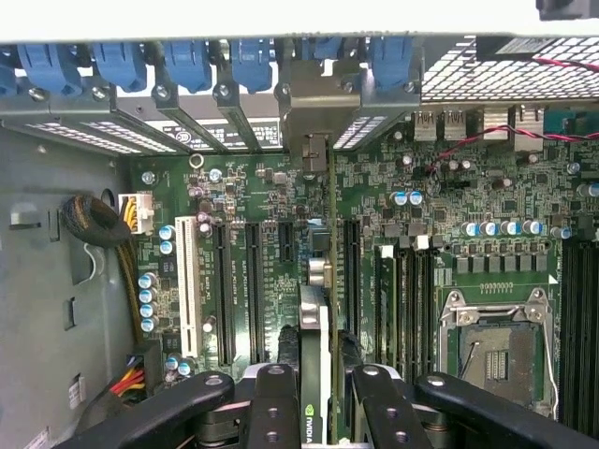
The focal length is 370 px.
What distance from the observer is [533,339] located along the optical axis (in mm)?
241

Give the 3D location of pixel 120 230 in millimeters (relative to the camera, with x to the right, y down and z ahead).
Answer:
(-91, 1, 187)

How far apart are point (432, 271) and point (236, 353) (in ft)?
0.448

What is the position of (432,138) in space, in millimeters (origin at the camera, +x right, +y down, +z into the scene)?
(79, -53, 217)

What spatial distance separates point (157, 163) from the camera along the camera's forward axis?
0.229 m

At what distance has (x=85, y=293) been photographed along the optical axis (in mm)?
188

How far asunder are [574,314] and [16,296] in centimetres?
31.0

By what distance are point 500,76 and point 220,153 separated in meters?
0.155

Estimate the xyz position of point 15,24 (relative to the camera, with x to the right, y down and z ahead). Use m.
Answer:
(-0.062, -0.044, 0.079)

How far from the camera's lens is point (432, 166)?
216 millimetres

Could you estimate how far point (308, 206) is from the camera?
0.765 feet

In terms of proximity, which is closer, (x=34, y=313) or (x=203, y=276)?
(x=34, y=313)

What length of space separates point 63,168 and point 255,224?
0.105 m

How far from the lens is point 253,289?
0.235 metres

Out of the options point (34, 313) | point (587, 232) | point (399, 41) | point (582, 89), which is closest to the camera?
point (399, 41)

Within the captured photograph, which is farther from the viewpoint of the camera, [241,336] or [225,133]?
[241,336]

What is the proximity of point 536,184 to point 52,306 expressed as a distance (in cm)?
28.1

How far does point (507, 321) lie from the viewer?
0.239 meters

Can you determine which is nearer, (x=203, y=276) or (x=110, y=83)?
(x=110, y=83)

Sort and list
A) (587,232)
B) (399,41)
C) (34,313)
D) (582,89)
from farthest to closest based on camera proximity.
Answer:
(587,232) → (582,89) → (34,313) → (399,41)

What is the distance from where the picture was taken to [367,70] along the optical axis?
0.121 meters

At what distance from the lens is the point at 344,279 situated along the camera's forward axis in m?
0.235

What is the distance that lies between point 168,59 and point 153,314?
17.1 centimetres
